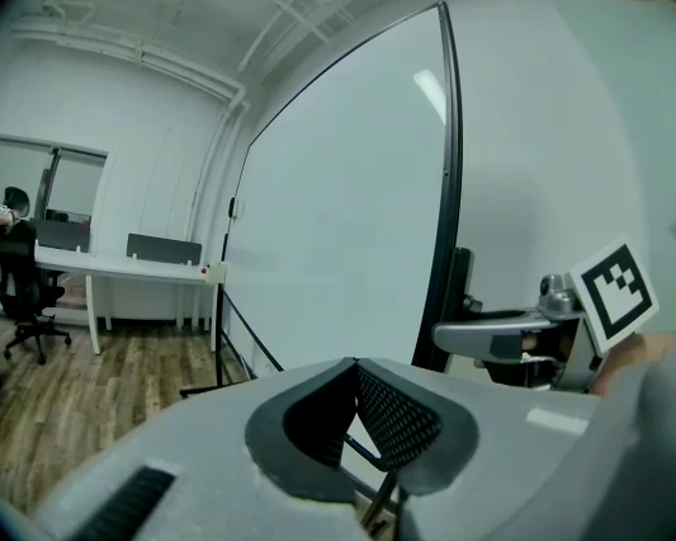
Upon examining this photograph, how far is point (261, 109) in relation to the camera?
7.115 ft

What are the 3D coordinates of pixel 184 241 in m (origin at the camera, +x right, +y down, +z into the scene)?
(-1.649, -0.295, 1.775)

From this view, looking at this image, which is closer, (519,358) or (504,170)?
(519,358)

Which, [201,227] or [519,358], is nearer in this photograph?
[519,358]

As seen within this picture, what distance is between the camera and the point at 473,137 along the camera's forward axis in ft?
1.533

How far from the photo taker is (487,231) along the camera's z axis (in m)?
0.449

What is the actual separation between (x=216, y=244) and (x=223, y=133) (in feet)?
4.583

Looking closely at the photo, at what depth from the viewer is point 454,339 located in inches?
5.74

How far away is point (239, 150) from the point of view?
83.56 inches

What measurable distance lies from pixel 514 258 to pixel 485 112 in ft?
1.711

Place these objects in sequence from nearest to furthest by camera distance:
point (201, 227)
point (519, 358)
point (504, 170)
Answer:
point (519, 358) < point (504, 170) < point (201, 227)

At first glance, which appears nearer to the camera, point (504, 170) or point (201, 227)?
point (504, 170)

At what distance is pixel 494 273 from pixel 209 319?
8.842 feet

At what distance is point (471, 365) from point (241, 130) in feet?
10.382

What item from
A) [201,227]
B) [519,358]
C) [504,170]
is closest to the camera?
[519,358]

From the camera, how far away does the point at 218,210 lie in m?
2.088

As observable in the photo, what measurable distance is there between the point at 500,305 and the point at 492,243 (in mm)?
177

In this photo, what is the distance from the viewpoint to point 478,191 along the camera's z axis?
18.32 inches

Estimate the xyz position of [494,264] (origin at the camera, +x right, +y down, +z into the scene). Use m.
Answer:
(0.431, -0.014, 0.433)

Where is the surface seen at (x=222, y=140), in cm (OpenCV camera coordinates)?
(-147.3, -160.2, 194.8)

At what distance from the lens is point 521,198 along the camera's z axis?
379 mm

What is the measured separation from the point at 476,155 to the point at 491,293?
441 millimetres

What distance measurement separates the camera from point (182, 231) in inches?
72.14
